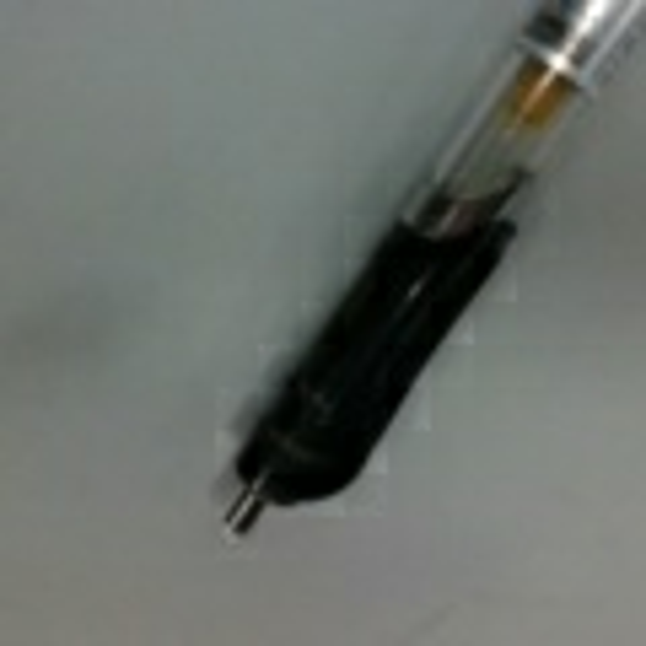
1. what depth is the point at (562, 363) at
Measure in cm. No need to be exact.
12 cm.
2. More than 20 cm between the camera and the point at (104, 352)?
No.
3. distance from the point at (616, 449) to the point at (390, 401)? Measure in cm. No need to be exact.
4 cm.
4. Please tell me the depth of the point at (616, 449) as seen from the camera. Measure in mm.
123 mm.
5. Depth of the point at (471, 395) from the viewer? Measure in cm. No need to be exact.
12 cm.
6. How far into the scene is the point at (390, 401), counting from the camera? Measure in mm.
113 mm.
